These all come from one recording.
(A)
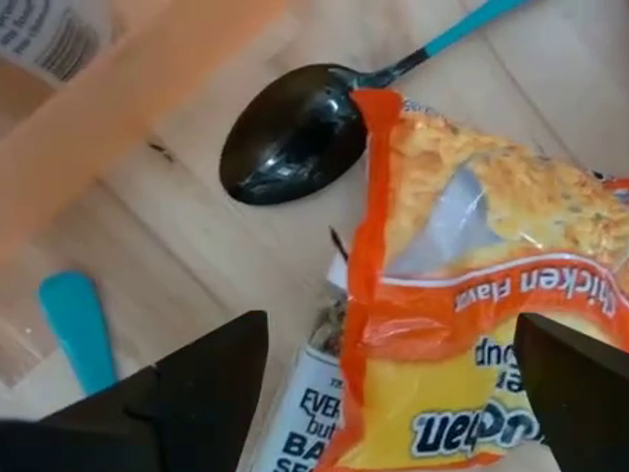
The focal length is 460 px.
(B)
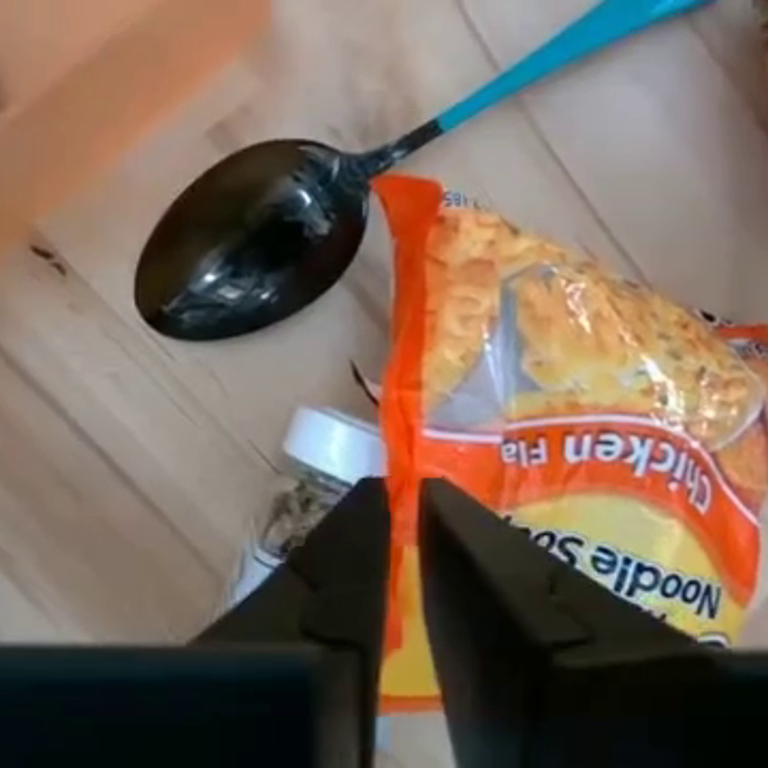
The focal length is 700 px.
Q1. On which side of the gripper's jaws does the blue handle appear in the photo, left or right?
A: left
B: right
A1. B

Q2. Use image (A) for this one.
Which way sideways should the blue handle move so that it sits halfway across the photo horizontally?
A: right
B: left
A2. A

